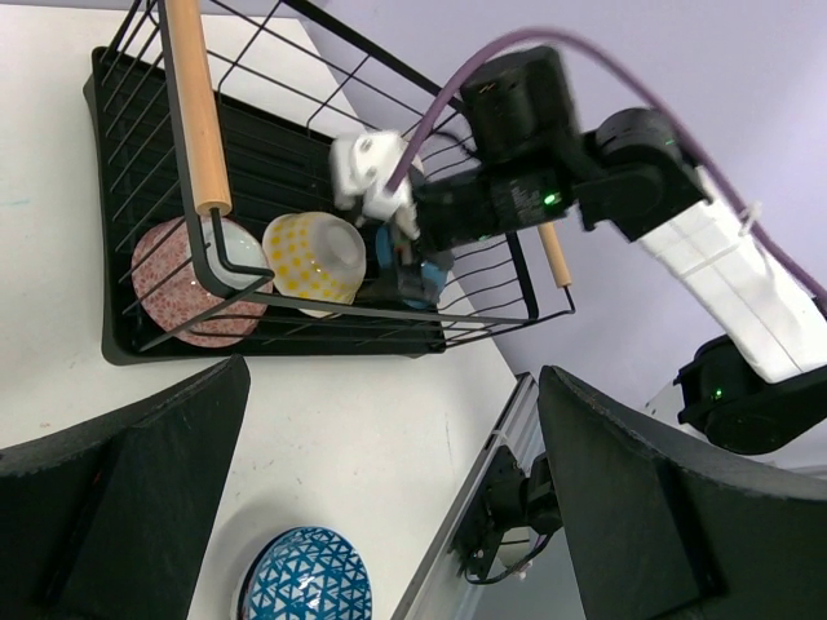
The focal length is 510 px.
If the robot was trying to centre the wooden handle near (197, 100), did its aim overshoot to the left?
No

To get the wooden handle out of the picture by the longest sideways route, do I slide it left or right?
Right

